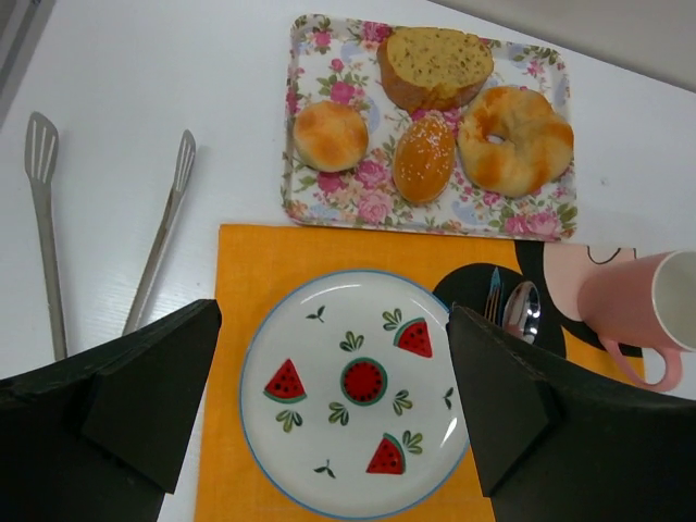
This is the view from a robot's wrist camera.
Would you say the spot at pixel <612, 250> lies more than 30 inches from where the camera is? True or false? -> False.
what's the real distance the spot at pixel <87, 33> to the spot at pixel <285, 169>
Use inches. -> 8.8 inches.
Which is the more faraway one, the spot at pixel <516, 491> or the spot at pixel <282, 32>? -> The spot at pixel <282, 32>.
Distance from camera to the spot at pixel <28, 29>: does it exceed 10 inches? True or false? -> True.
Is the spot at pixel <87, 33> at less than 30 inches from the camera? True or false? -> True.
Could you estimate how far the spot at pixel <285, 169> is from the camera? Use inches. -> 15.2 inches.
